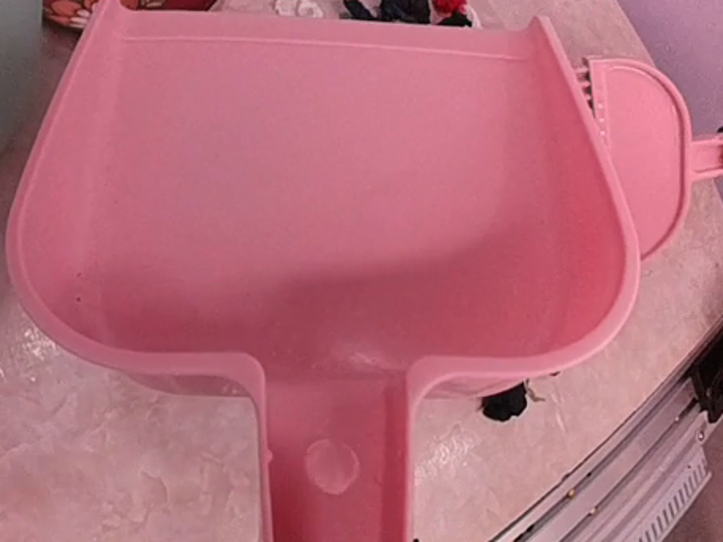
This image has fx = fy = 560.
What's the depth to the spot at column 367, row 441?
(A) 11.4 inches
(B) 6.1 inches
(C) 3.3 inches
(C) 3.3 inches
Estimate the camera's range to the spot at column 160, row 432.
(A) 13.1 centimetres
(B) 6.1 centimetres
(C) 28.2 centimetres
(C) 28.2 centimetres
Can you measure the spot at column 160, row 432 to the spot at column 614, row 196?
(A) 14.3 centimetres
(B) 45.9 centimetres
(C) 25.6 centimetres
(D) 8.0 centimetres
(C) 25.6 centimetres
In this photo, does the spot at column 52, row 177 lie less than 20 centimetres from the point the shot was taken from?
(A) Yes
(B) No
(A) Yes
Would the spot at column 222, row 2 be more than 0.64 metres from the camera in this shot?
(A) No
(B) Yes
(A) No
